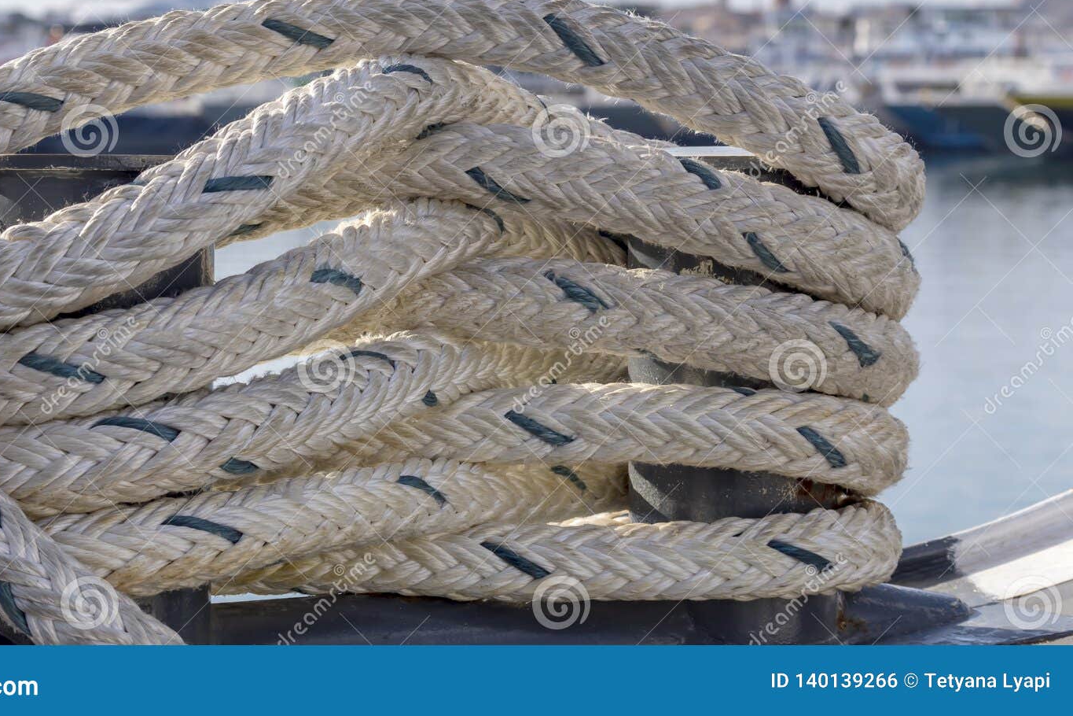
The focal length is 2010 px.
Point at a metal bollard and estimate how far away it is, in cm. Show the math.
Pixel: (726, 485)
Opposite edges: (677, 149), (756, 640)
Size in pixels = √((756 − 677)² + (640 − 149)²) = 497 px
Actual size ≈ 31.5 cm
Depth = focal length × actual size ÷ size in pixels = 2010 × 31.5 ÷ 497 = 127.4 cm
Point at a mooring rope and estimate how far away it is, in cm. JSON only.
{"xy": [381, 313], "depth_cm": 127.7}
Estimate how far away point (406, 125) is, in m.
1.218
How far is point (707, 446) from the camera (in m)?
1.228
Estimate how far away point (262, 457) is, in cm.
119.5
